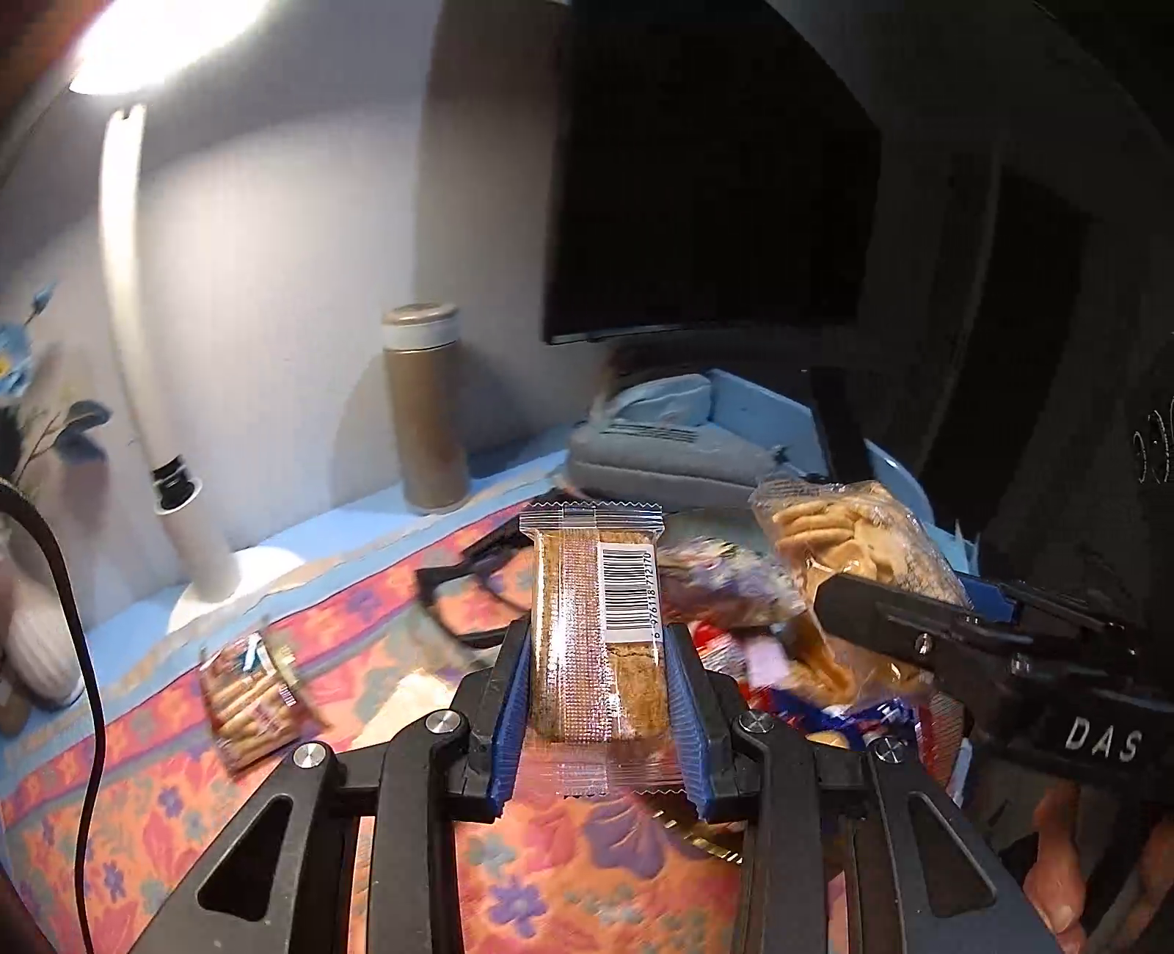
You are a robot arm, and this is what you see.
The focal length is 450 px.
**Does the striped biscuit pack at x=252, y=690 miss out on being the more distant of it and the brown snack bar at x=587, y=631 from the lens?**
No.

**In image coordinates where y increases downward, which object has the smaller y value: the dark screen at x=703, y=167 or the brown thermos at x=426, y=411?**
The dark screen.

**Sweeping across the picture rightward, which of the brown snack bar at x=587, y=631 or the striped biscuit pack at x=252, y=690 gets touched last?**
The brown snack bar.

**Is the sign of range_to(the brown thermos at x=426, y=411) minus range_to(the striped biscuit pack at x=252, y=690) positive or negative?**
Positive.

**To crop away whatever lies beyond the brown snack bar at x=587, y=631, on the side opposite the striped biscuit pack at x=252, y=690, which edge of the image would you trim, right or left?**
Right.

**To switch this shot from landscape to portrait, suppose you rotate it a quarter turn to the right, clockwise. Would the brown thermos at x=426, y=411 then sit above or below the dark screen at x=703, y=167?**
Above.

